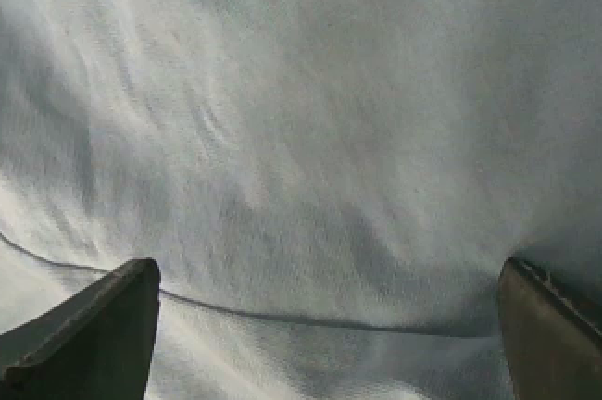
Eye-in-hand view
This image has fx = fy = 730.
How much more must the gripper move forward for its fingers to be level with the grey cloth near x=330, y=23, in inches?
~1.4 inches.
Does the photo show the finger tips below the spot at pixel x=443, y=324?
No.
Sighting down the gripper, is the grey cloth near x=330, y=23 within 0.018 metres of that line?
No.
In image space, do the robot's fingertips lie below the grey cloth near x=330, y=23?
Yes.
